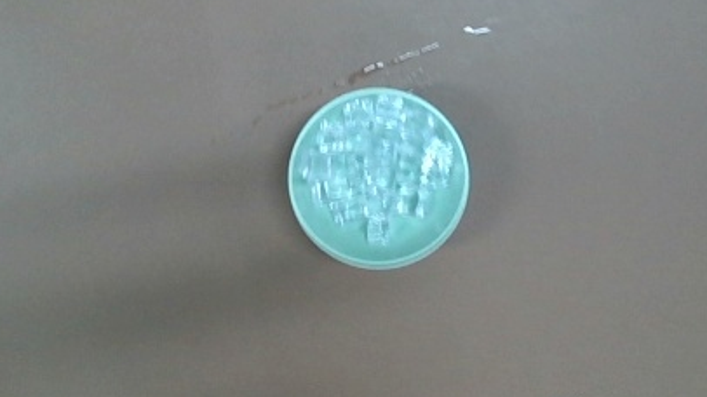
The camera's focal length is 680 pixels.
the pale green bowl near (415, 237) depth value: 52 cm
the pale green bowl near (415, 237) width, estimated: 14 cm
